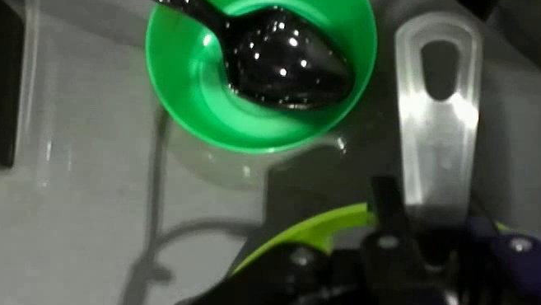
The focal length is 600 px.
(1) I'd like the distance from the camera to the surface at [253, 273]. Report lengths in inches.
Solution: 4.6
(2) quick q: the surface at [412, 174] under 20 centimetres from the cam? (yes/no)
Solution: yes
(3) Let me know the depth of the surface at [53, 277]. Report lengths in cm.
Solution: 34.2
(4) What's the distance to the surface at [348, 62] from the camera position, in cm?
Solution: 33.5
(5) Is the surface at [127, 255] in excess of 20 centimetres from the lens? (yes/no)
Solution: yes
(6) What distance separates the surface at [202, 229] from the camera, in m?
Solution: 0.340
